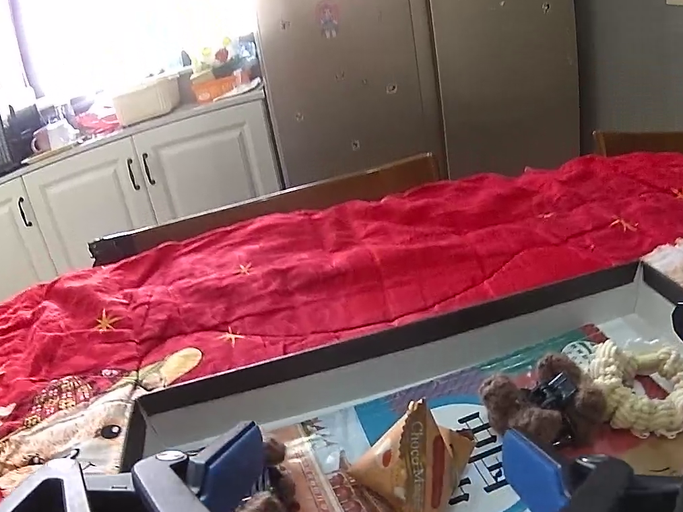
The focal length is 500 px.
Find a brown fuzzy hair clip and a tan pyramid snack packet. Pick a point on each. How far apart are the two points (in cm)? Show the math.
Brown fuzzy hair clip: pixel (563, 405), depth ~ 21.7 cm
Tan pyramid snack packet: pixel (413, 466), depth ~ 18.9 cm
Offset across the image ~ 7.2 cm
Depth offset = 21.7 - 18.9 = 2.8 cm
Total distance = sqrt(offset across the image**2 + depth offset**2) = sqrt(7.2**2 + 2.8**2) = 7.7 cm
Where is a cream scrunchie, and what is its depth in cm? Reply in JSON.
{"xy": [612, 369], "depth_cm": 23.1}
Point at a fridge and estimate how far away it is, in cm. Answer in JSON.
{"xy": [417, 22], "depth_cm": 115.6}
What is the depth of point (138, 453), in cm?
22.2
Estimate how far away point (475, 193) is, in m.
0.511
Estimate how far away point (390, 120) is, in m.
1.272
